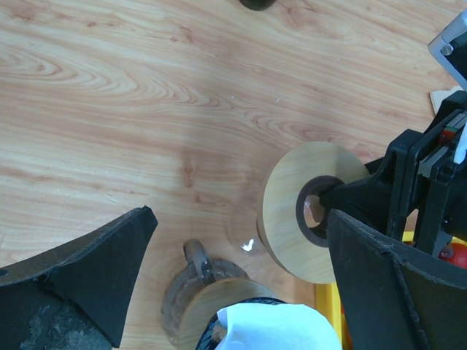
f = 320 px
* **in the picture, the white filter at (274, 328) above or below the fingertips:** below
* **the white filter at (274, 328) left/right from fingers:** 2.4 centimetres to the right
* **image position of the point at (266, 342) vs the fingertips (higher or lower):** lower
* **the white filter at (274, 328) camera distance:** 20.2 centimetres
